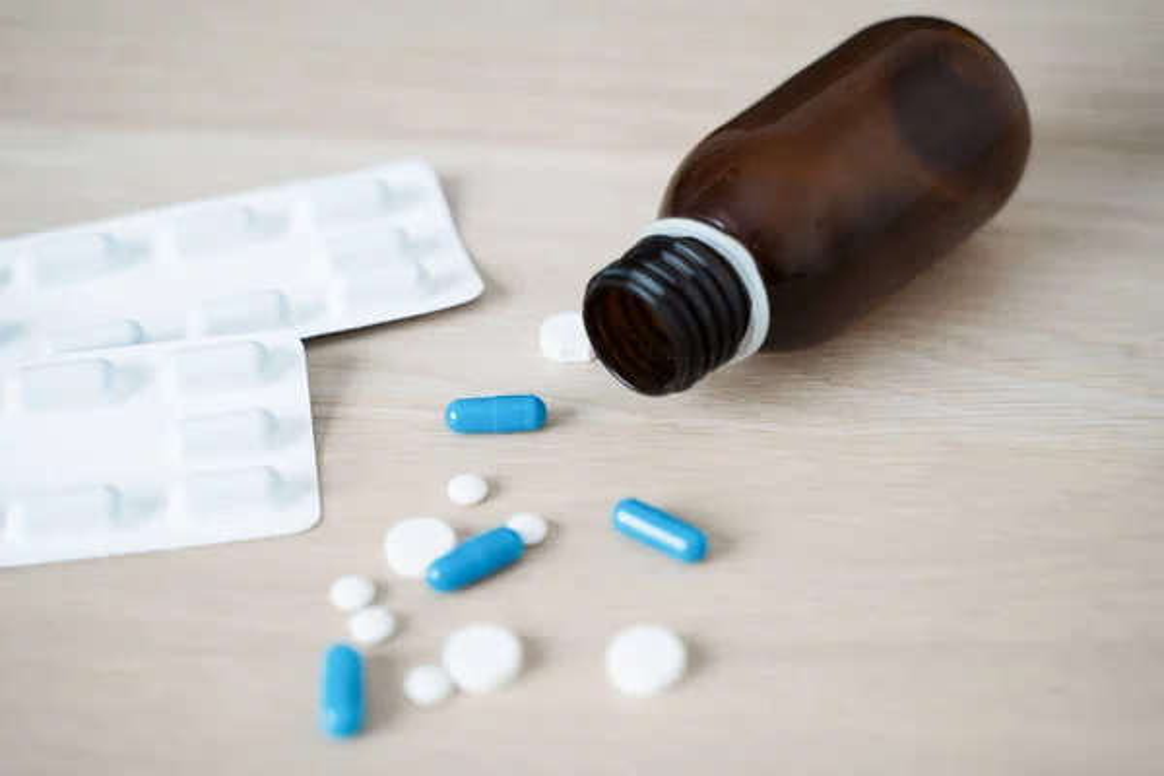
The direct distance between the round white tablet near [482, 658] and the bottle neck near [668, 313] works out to 7 centimetres.
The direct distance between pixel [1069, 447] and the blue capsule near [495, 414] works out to 10 centimetres.
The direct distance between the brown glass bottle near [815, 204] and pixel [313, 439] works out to 10 centimetres.
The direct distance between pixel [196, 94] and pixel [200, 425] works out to 12 centimetres.
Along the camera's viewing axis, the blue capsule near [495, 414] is 38 centimetres out.
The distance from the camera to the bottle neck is 36 centimetres.
